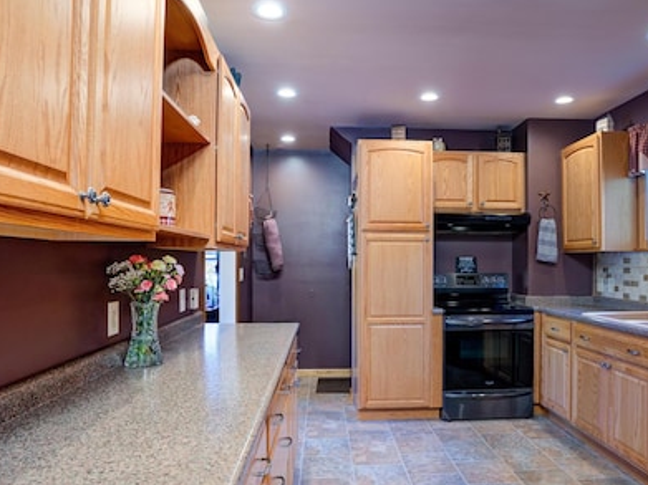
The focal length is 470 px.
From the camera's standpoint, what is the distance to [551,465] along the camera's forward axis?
9.13ft

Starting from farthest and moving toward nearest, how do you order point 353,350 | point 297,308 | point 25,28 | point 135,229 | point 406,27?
point 297,308 → point 353,350 → point 406,27 → point 135,229 → point 25,28

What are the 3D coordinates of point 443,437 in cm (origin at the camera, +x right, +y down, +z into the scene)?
(86, 140, 330)

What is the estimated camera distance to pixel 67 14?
2.85ft

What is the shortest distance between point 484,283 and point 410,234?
3.19 feet

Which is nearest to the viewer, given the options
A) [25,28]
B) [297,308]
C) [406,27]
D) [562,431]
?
[25,28]

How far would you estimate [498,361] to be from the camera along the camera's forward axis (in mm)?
3688

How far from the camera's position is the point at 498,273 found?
13.9 ft

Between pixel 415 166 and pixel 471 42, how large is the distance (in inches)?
48.8

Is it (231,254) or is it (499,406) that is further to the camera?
(231,254)

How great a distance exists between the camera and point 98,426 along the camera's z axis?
110cm

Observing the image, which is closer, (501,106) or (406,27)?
(406,27)

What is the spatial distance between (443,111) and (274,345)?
2659 millimetres

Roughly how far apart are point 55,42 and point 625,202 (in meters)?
3.69

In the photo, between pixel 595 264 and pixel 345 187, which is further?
pixel 345 187

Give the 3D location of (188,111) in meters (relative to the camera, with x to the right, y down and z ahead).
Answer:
(-0.54, -0.53, 1.97)

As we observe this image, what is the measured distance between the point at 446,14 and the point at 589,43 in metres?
0.93

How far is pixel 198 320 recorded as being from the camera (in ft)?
9.17

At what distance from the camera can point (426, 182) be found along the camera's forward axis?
381cm

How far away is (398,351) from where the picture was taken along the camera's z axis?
3.74m

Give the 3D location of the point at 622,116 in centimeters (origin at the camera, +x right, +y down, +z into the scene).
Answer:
(235, -99, 362)

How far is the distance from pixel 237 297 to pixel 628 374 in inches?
137

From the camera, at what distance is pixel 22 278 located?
1.27 metres
